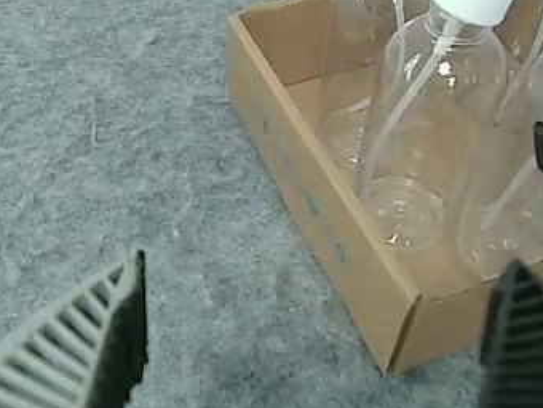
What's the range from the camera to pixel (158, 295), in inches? 11.9 inches
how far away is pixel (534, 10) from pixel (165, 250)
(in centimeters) 21.4 centimeters
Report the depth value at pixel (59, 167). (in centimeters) 34.5 centimeters
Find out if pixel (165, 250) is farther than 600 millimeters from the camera no
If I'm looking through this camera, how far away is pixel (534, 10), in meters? 0.358 meters
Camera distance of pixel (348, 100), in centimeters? 32.1 centimeters
